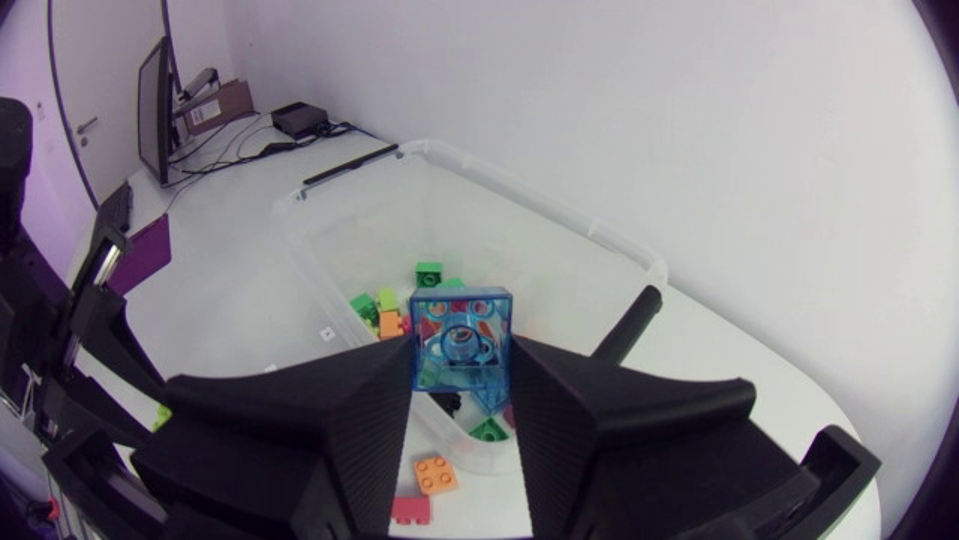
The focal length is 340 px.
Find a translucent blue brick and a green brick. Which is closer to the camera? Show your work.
Translucent blue brick: at (460, 315), depth ~ 10.2 cm
Green brick: at (427, 269), depth ~ 40.8 cm
Depths: 10.2 < 40.8
Answer: translucent blue brick
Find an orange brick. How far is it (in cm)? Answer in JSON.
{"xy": [430, 470], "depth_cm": 24.5}
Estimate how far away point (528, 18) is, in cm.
39.5
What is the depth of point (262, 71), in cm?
131.9
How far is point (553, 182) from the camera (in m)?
0.52
